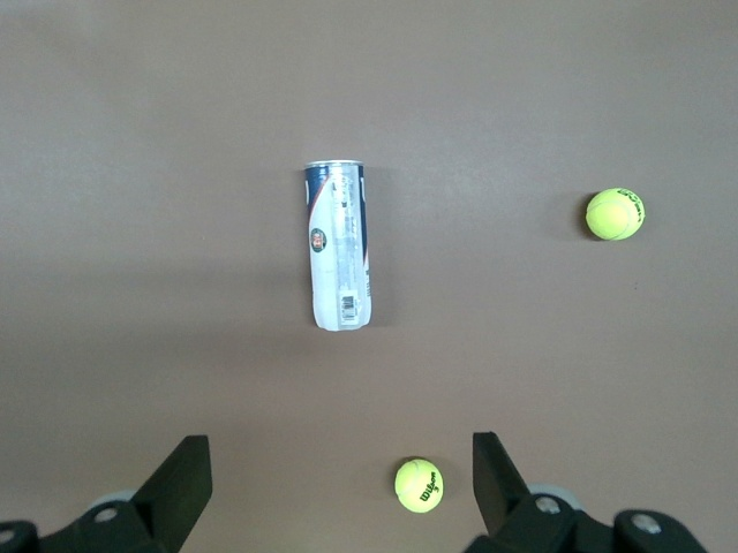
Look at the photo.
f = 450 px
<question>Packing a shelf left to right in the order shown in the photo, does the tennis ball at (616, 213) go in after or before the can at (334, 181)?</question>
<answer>after</answer>
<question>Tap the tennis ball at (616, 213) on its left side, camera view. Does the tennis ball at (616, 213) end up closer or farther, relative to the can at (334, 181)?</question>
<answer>farther</answer>
